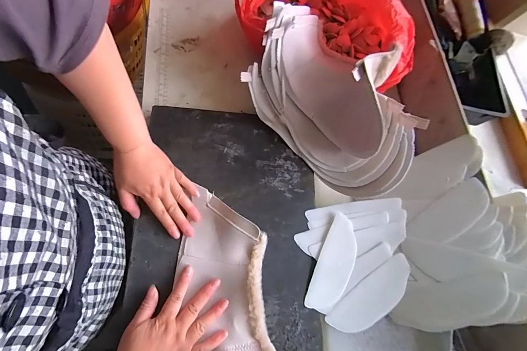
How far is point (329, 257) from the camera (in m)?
0.440
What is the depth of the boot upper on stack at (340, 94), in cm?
47.1
